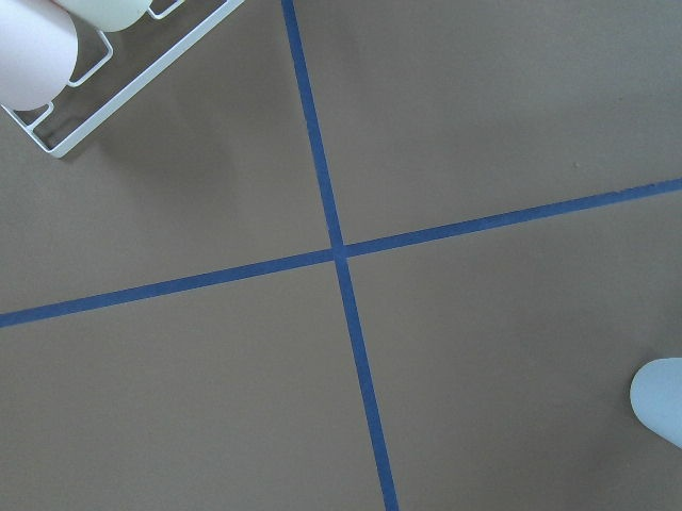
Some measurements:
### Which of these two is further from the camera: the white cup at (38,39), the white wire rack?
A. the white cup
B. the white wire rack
B. the white wire rack

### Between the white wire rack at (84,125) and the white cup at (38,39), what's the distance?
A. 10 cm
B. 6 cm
A. 10 cm

